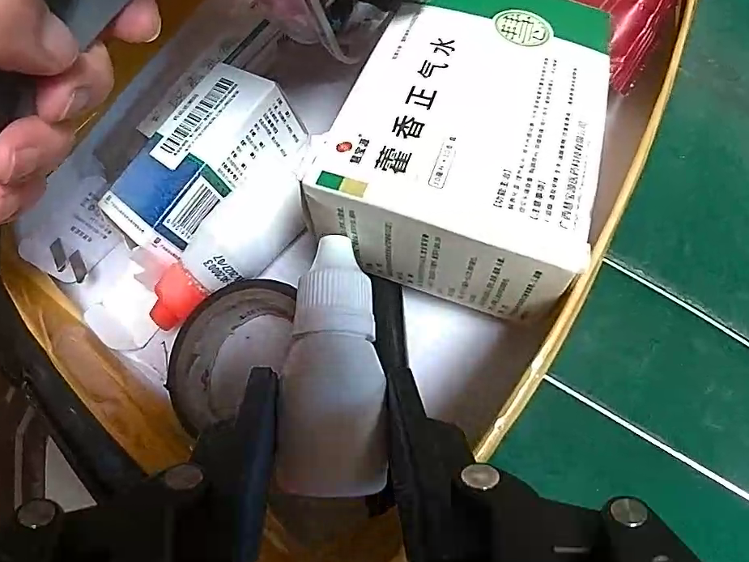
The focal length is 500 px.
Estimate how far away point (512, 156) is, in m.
0.118
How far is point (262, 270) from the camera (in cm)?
17.2
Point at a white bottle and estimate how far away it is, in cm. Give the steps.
Location: (334, 381)
Opposite edges: (283, 366), (380, 366)
Size in pixels = 380 - 283 = 97 px
True size: about 2.3 cm
Distance = focal length * true size / size in pixels = 500 * 2.3 / 97 = 11.9 cm
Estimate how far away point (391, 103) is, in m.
0.129
